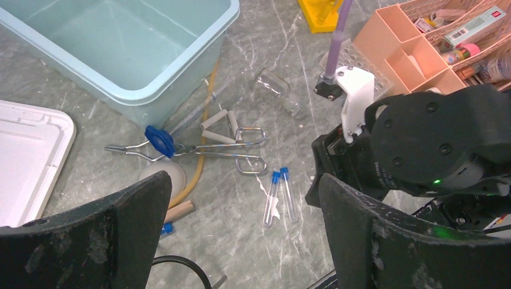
If the image is revealed gradually from the bottom up, which of the tan rubber hose at pixel (201,163) or the wooden stick at pixel (179,211) appears first?
Answer:
the wooden stick
Suppose the picture were reflected as in a mirror. Where would the wooden stick at pixel (179,211) sit relative to the gripper, right or left?
Answer:
right
